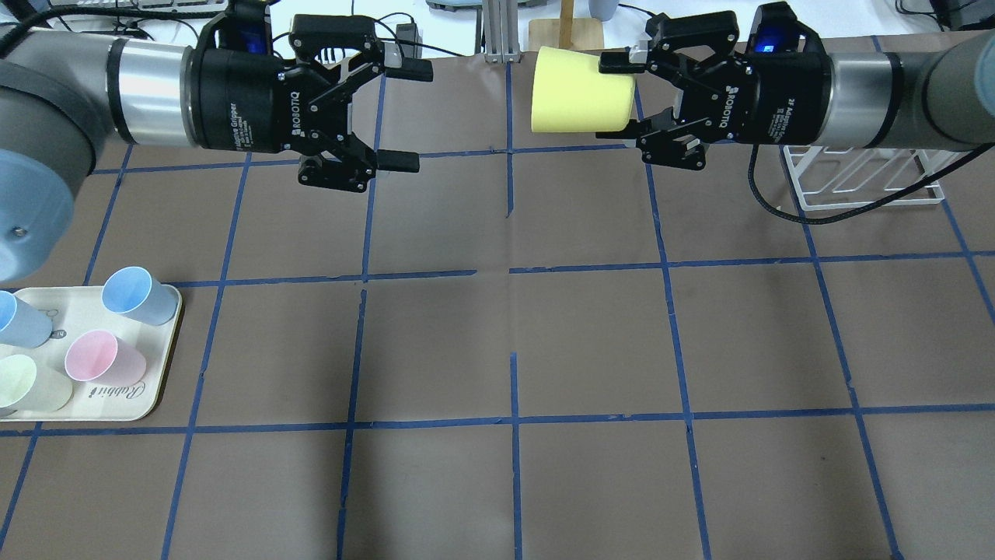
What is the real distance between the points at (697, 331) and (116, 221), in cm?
101.1
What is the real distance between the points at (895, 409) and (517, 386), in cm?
53.4
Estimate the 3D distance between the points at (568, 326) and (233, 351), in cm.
52.9
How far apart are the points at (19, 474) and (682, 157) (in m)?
1.004
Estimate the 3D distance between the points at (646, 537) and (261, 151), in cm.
64.9
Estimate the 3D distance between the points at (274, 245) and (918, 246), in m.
1.059
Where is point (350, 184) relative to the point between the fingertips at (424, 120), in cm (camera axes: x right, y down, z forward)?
-6.9, 5.0, 2.6
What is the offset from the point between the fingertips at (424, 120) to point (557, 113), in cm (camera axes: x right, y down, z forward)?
11.4, -0.8, 0.6
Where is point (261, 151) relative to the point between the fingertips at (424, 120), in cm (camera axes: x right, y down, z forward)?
-12.2, 3.5, -3.7
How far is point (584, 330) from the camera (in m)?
0.835
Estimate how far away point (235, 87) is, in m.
0.388
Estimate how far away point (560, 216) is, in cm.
91.8
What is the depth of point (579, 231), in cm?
90.7
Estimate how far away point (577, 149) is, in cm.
98.0
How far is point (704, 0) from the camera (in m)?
1.215
